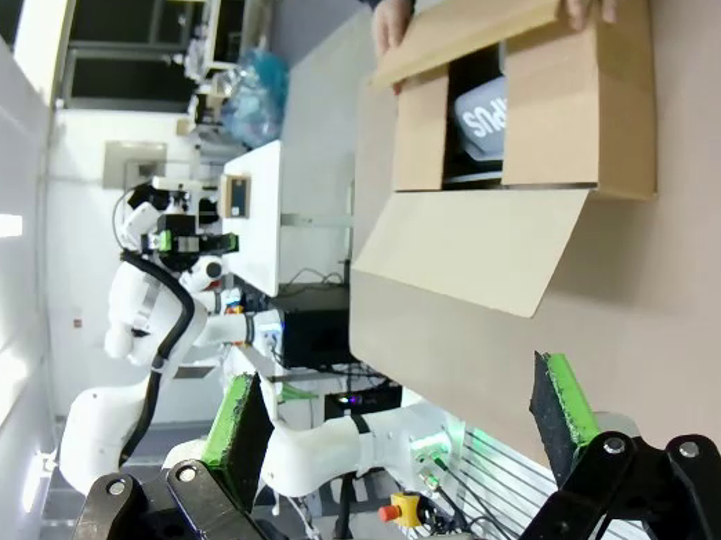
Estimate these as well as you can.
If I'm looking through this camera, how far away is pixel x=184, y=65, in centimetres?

About 474.5 cm

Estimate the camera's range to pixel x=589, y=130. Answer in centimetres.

About 38.0 cm

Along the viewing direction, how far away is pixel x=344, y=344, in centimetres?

About 199.1 cm

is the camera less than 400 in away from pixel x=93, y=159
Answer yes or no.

Yes

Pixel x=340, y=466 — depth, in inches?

About 33.5 in

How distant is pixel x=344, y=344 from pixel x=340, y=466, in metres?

About 1.141 m

